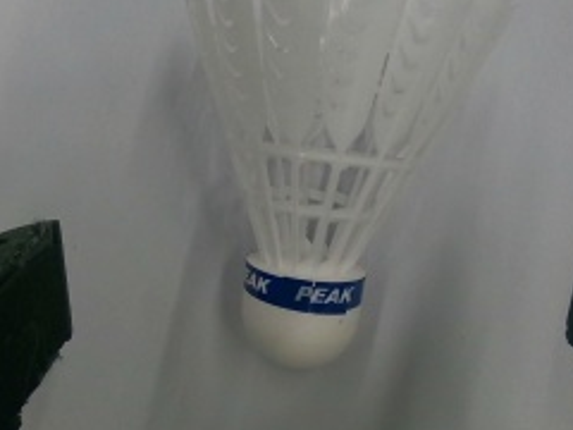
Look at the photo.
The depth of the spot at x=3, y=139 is 14.8cm.
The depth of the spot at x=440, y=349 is 13.1cm.
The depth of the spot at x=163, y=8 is 14.9cm.
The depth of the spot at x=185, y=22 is 14.8cm.
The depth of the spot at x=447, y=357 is 13.1cm.
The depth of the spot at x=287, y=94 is 9.5cm.
